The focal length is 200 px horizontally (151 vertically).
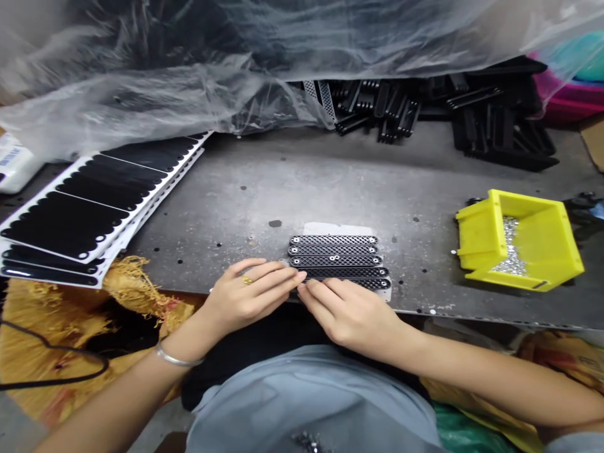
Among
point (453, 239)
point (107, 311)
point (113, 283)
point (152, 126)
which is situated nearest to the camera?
point (113, 283)

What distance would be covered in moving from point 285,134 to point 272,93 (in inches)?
3.72

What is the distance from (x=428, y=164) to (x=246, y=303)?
19.24 inches

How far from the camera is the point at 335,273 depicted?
0.28m

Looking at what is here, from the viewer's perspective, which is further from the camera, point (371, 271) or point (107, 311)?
point (107, 311)

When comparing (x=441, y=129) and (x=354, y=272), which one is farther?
(x=441, y=129)

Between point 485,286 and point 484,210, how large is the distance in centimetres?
16.4

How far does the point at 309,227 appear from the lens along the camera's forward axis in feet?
1.13

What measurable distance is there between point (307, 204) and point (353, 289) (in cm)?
20.8

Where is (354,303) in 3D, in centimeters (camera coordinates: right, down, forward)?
(5.3, 10.2, 20.2)

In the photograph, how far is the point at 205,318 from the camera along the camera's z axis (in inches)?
9.04

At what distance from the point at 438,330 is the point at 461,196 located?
454 millimetres

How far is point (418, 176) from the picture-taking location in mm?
415

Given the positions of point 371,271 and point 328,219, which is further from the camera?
point 328,219

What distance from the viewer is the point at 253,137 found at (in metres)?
0.42

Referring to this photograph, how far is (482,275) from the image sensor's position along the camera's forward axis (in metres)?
0.30

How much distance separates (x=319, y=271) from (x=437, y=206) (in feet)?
0.96

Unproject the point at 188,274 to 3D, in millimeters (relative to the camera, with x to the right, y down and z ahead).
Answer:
(-171, 94, 295)

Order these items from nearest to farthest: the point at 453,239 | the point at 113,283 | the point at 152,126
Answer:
the point at 113,283
the point at 152,126
the point at 453,239

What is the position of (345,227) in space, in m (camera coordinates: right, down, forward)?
(0.075, 0.002, 0.351)

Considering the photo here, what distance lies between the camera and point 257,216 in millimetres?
343

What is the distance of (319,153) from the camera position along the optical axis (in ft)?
1.35

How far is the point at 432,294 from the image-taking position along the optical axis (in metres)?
0.32
